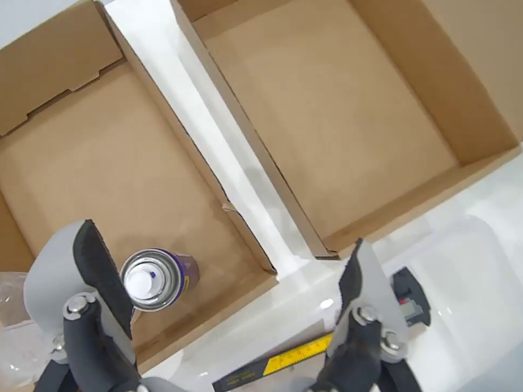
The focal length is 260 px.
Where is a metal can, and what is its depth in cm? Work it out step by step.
Pixel: (155, 277)
Opposite edges: (147, 249), (174, 301)
Span in pixels = √((174 − 147)² + (301 − 249)²) = 59 px
Real span ≈ 4.1 cm
Depth = focal length × real span / span in pixels = 260 × 4.1 / 59 = 18.1 cm
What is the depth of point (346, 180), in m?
0.282
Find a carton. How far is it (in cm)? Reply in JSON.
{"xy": [59, 131], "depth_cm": 28.2}
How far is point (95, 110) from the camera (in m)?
0.284
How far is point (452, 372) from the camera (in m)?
0.262
